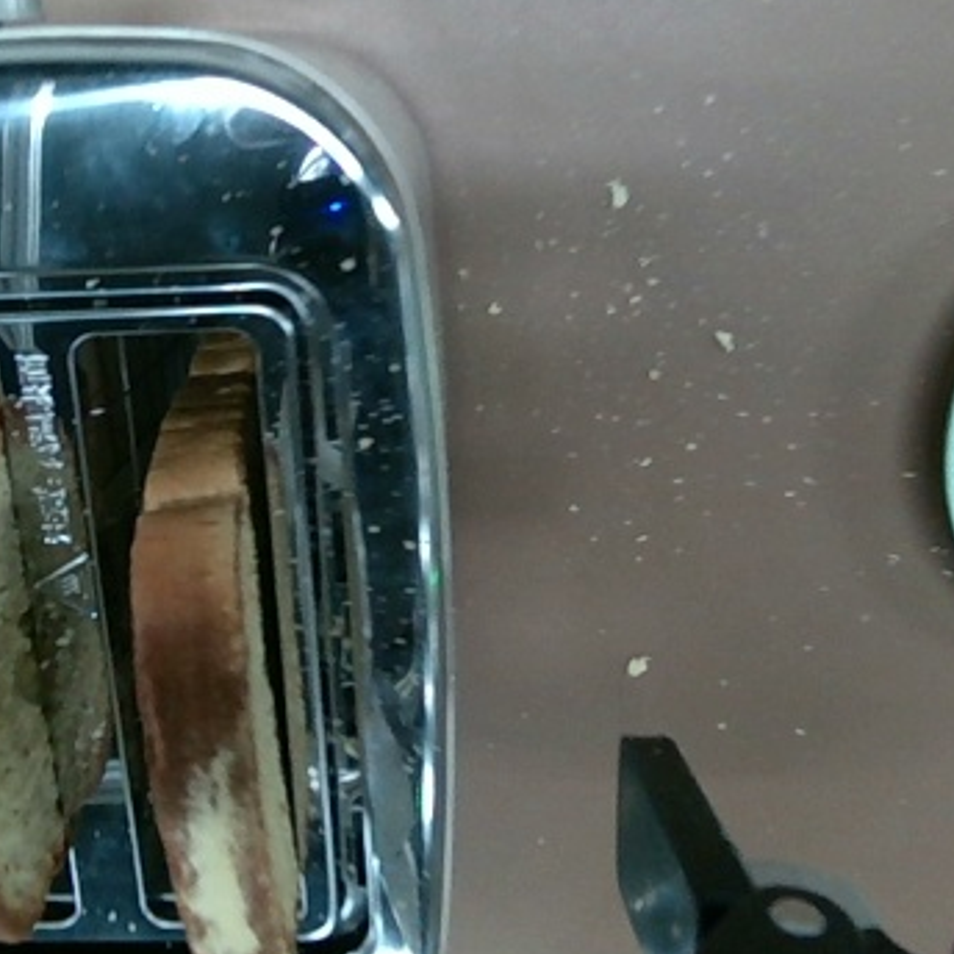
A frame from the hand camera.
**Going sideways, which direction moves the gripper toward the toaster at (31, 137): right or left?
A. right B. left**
B.

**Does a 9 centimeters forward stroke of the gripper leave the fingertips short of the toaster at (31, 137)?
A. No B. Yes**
A.

